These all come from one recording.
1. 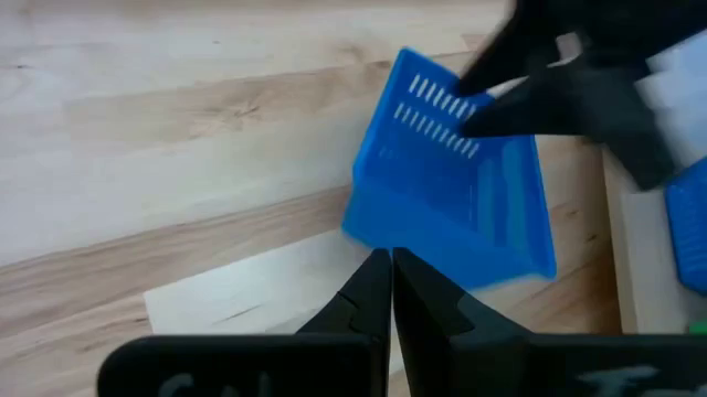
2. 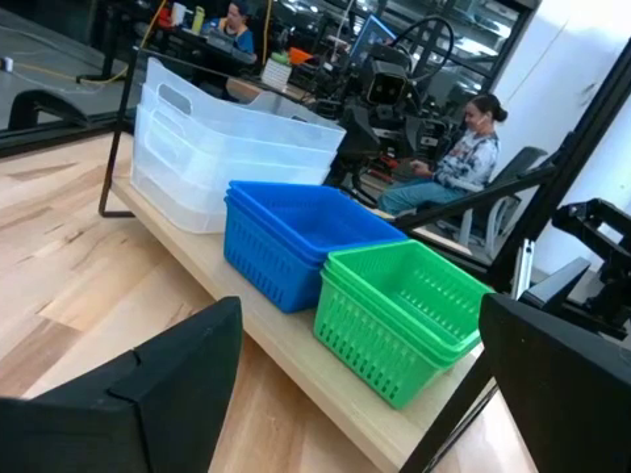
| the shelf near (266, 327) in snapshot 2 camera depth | 0.330 metres |
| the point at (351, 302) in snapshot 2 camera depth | 0.301 metres |
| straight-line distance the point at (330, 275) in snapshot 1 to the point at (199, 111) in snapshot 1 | 0.142 metres |
